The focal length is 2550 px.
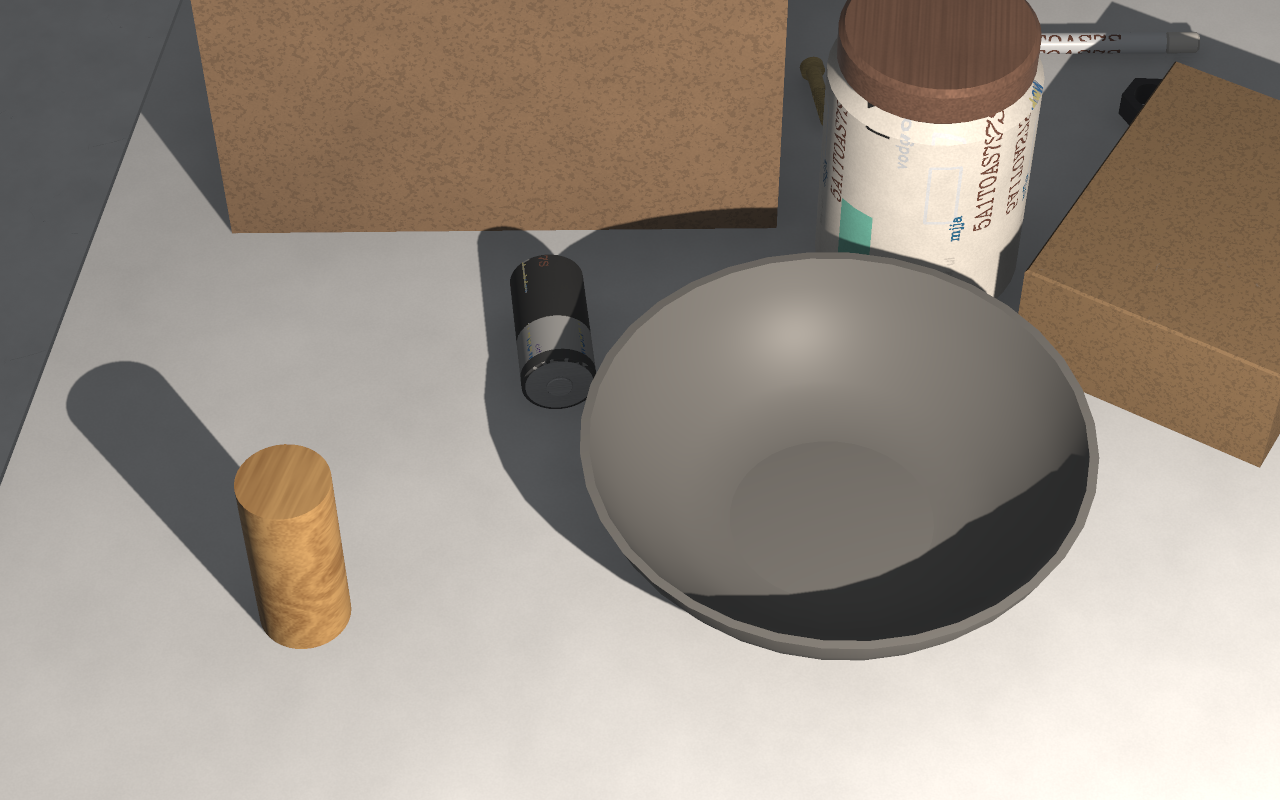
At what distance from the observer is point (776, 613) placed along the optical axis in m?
0.817

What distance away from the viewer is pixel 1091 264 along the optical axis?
0.860m

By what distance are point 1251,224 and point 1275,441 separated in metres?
0.075

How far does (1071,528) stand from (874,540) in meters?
0.075

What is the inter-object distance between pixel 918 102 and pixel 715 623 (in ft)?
0.608

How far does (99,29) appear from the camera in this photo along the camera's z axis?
239.9 cm

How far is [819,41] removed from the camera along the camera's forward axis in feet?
3.299

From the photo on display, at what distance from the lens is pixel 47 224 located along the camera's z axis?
2230mm

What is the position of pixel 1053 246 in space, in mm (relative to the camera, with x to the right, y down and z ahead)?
(140, -52, 866)

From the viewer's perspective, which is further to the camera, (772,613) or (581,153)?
(581,153)

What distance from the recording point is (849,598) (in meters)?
0.822

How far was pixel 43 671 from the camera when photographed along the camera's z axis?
0.810 m

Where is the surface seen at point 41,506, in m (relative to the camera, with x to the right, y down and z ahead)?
(-0.200, 0.036, 0.854)

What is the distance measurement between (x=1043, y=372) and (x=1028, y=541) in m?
0.059

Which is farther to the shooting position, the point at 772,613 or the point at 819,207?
the point at 819,207

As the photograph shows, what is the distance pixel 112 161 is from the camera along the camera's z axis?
89.84 inches
